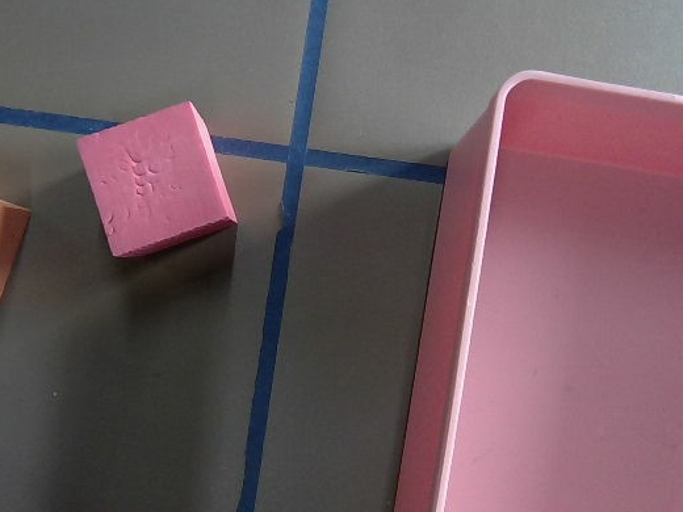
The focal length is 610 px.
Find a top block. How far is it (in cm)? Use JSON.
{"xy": [158, 184], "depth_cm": 29.8}
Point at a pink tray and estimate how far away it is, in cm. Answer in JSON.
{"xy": [552, 443], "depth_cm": 34.6}
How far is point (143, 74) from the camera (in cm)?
35.9
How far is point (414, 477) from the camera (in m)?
0.301
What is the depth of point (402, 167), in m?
0.355
